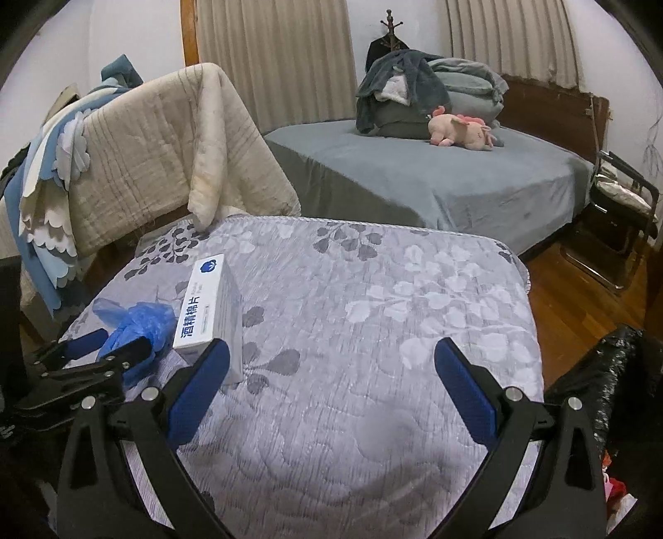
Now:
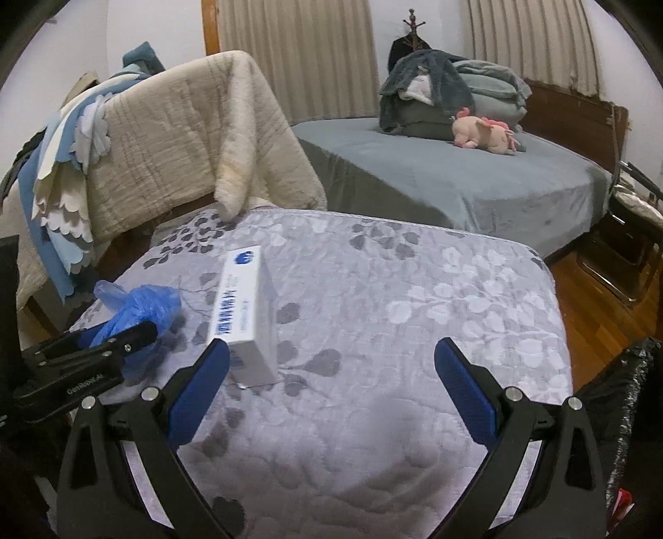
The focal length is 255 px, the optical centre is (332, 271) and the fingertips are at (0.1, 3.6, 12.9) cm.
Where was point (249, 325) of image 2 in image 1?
[209, 328]
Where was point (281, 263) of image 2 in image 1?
[249, 270]
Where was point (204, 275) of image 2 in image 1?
[179, 283]
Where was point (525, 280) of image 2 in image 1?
[491, 274]
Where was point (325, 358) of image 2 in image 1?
[285, 357]
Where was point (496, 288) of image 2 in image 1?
[459, 284]
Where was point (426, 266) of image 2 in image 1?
[388, 266]
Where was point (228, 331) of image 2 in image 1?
[191, 333]
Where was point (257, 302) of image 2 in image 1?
[220, 306]
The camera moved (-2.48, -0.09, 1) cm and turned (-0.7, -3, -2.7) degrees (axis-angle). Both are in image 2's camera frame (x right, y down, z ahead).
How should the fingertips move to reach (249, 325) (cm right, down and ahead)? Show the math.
In image 1: (209, 328)
Lens distortion: too large to triangulate
Depth ≈ 14.4 cm
Right of the camera ≈ -5.0 cm
Down from the camera ≈ 3.2 cm
From the fingertips = (right, down, depth) - fingertips = (-5.0, 3.2, 14.4) - (0.1, 3.6, 12.9) = (-5.1, -0.4, 1.5) cm
Between the fingers? no
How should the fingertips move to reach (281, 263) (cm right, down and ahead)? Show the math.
In image 1: (249, 270)
Lens distortion: too large to triangulate
Depth ≈ 28.2 cm
Right of the camera = (x - centre x) × depth / focal length = (281 - 332) × 28.2 / 255 = -5.6 cm
Down from the camera = (y - centre y) × depth / focal length = (263 - 271) × 28.2 / 255 = -0.9 cm
From the fingertips = (right, down, depth) - fingertips = (-5.6, -0.9, 28.2) - (0.1, 3.6, 12.9) = (-5.7, -4.5, 15.3) cm
Between the fingers? no
